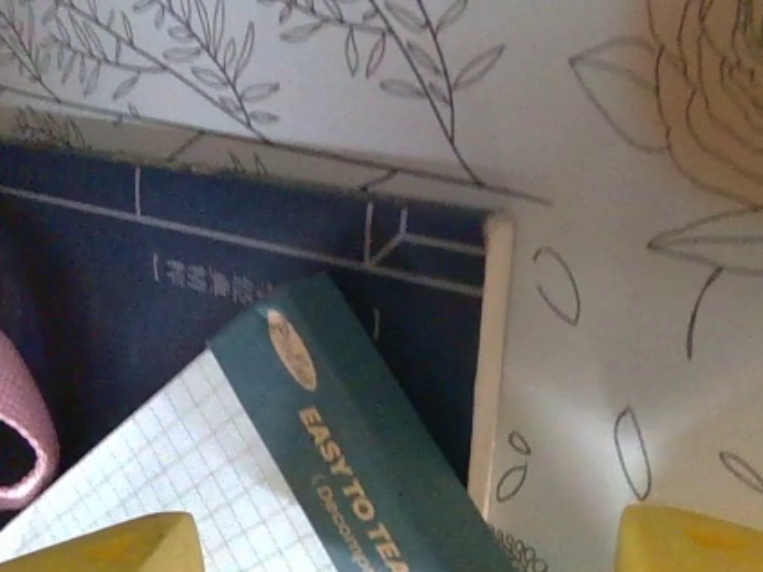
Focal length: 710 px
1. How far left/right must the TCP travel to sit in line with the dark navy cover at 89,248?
left: 6.0cm
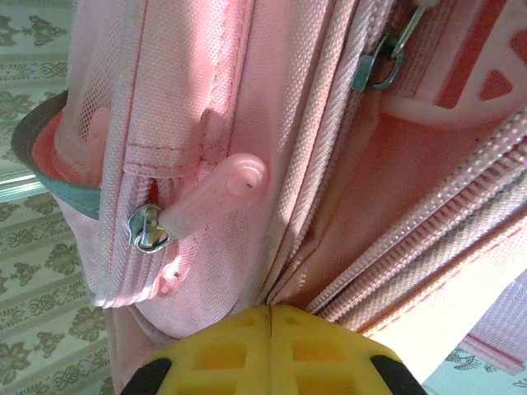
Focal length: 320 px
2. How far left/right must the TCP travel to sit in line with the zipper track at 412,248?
right: 3.0cm
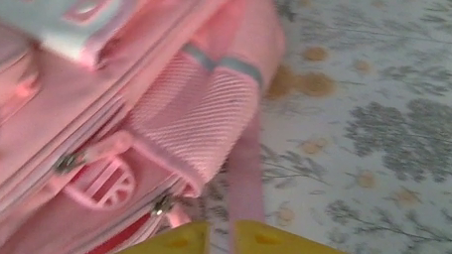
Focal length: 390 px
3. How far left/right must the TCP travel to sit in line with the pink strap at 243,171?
right: 2.1cm
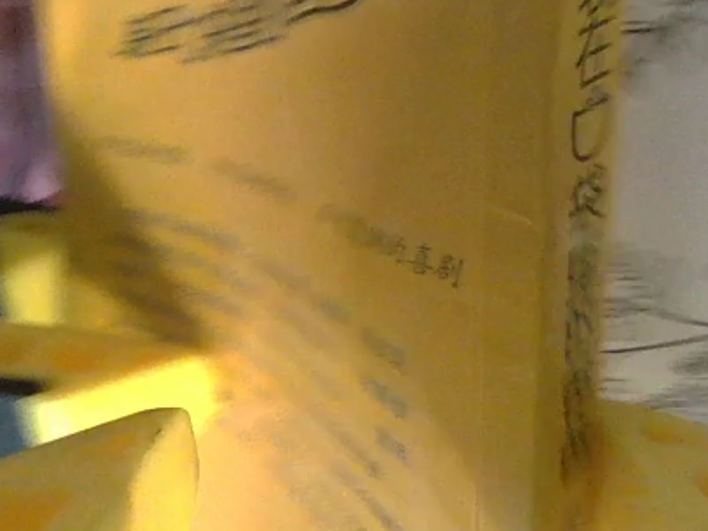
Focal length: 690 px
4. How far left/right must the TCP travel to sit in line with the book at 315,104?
left: 1.1cm
